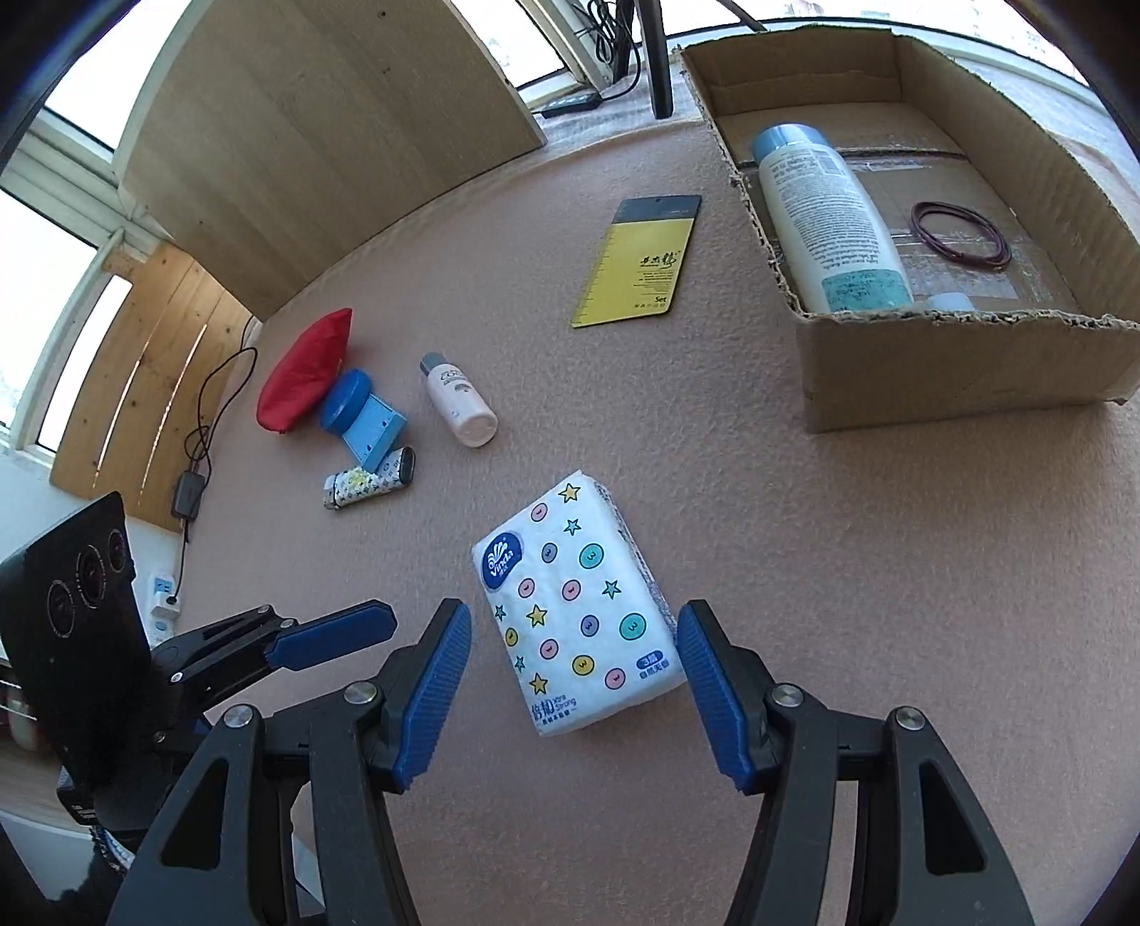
The width of the small pink bottle seen at (x=459, y=402) is 22 millimetres.
The z-distance from the camera to the yellow notepad is 196 millimetres.
In this photo, of the white tissue pack and the small pink bottle seen at (x=459, y=402), the one closer to the camera is the white tissue pack.
Ranking the patterned lighter and the red pouch by depth, the farther comes out as the red pouch.
